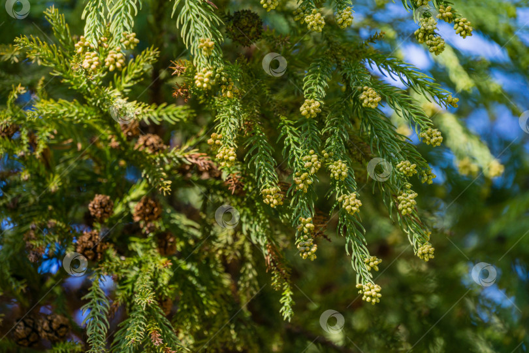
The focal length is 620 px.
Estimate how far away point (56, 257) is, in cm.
44.1
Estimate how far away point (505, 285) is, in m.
0.581
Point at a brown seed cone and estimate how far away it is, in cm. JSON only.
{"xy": [150, 144], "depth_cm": 43.5}
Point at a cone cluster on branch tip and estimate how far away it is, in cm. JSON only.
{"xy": [307, 238], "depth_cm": 35.8}
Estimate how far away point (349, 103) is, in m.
0.392
